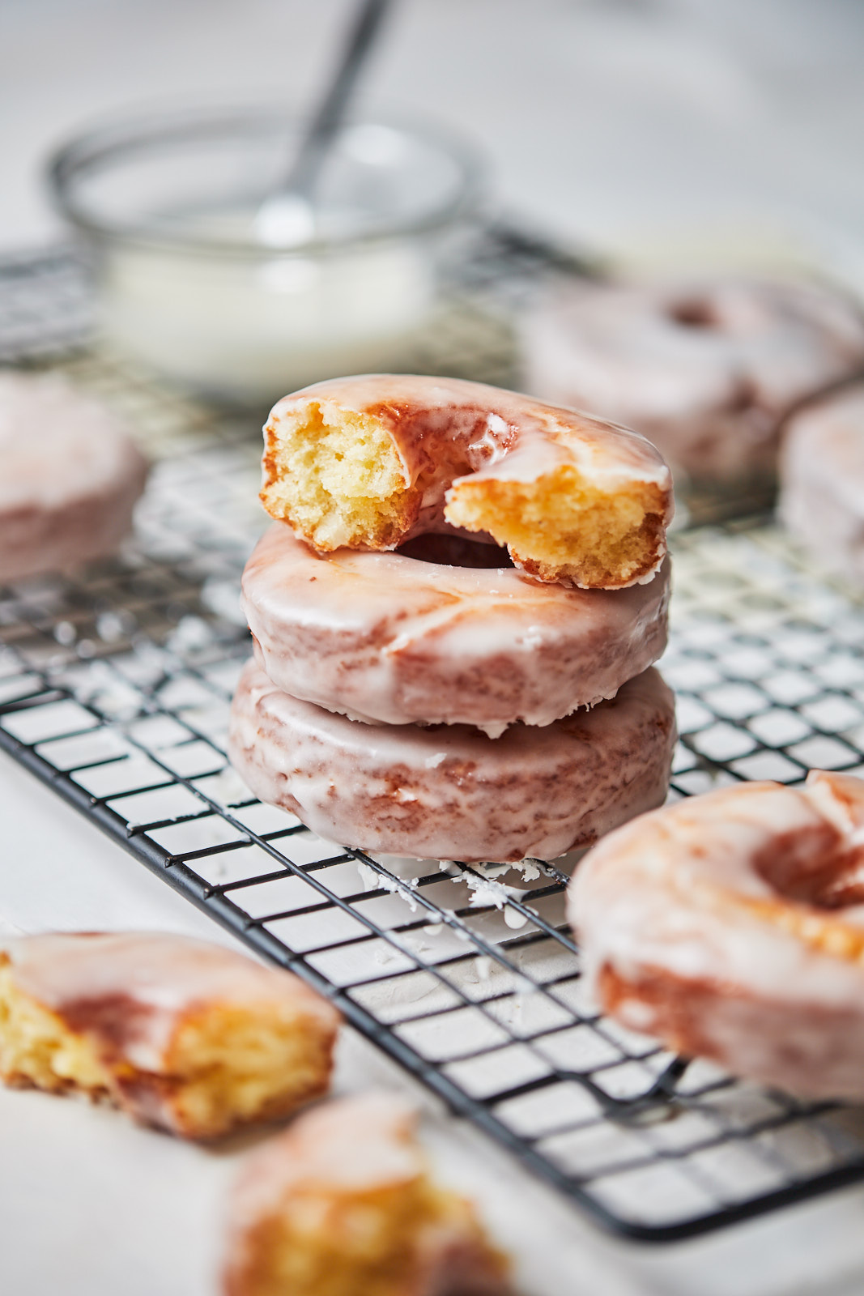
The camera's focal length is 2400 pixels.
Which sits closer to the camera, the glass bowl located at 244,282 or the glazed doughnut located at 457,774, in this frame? Between the glass bowl located at 244,282 and the glazed doughnut located at 457,774, the one more in the foreground is the glazed doughnut.
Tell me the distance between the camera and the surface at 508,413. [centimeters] Relative to the camera, the surface at 508,413 sits at a depth of 44.6 centimeters.
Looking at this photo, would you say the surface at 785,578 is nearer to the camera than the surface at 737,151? Yes.
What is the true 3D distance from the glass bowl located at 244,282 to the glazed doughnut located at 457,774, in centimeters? Measured point to point, the glass bowl located at 244,282 and the glazed doughnut located at 457,774 are 24.7 centimeters apart.
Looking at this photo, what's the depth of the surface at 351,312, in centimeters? The surface at 351,312 sits 65.7 centimeters from the camera.
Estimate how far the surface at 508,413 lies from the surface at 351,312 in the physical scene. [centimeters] A string stretched from the surface at 351,312 to the surface at 508,413 would measure 21.9 centimeters.
